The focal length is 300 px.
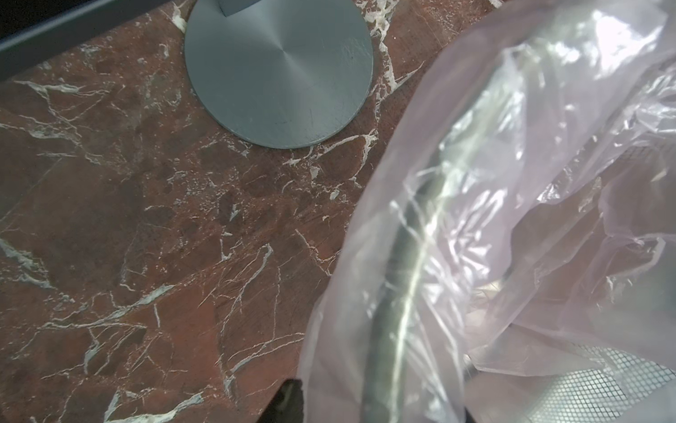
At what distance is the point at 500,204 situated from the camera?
0.07 m

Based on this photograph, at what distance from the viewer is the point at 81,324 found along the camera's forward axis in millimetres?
303

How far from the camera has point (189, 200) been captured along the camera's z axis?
12.74 inches

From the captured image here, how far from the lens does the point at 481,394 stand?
0.822 feet

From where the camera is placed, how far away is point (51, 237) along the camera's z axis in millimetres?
311

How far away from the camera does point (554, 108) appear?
0.07m

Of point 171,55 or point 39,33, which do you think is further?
point 171,55

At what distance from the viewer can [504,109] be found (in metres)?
0.06

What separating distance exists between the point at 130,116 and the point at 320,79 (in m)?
0.20

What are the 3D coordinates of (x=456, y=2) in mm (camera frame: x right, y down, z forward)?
(151, -245, 373)

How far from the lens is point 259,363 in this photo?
30.9 centimetres

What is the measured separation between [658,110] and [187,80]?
0.38 m

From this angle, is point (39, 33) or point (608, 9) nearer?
point (608, 9)

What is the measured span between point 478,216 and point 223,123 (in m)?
0.31

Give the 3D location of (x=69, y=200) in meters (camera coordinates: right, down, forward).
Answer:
(-0.258, -0.010, 0.316)

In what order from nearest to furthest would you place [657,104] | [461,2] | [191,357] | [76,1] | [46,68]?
[657,104], [76,1], [191,357], [46,68], [461,2]

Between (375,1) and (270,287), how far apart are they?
1.095 feet

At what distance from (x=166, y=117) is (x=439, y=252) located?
0.35m

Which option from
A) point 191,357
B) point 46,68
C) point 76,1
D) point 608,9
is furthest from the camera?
point 46,68

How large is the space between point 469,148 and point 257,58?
32.3 cm

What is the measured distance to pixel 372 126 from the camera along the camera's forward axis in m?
0.35

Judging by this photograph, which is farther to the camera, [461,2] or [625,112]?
[461,2]

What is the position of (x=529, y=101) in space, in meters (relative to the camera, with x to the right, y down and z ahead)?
(0.045, -0.024, 0.067)
